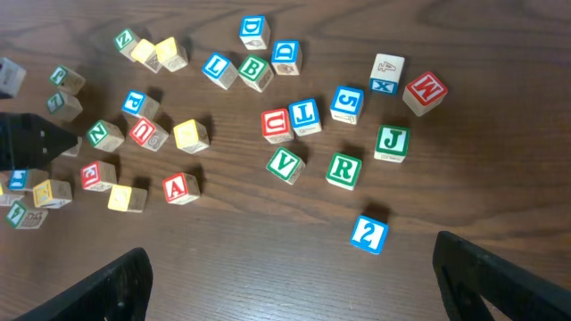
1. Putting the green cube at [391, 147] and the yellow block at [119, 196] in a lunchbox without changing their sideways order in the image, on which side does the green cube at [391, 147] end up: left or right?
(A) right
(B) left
A
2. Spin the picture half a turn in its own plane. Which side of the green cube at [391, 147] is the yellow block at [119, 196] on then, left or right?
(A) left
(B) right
B
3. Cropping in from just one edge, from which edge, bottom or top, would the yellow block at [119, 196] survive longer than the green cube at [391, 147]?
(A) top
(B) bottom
A
